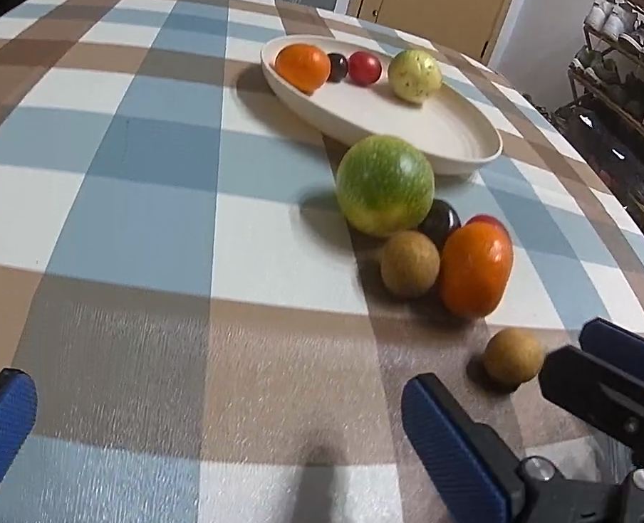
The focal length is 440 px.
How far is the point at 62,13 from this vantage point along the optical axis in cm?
39.3

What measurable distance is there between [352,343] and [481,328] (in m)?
0.084

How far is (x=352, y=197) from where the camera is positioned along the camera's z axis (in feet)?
0.742

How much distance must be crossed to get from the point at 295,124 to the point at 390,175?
13.3 centimetres

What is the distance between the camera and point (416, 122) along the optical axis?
1.287 ft

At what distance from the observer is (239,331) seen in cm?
18.0

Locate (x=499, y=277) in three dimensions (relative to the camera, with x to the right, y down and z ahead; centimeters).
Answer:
(8.8, 0.8, 20.2)

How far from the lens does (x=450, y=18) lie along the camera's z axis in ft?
7.975

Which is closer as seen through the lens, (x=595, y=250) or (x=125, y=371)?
(x=125, y=371)

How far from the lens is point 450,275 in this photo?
210 millimetres

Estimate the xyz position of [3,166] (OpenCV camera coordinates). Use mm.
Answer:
(-177, -54, 195)

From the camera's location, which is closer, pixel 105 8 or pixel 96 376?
pixel 96 376

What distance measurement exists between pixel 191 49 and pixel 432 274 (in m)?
0.328

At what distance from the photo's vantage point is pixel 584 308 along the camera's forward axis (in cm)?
28.6

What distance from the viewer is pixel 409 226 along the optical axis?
0.752ft

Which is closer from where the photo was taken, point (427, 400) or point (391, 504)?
point (427, 400)

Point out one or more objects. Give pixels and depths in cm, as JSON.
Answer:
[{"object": "table", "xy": [102, 226], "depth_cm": 19.3}]

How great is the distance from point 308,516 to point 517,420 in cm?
11.9
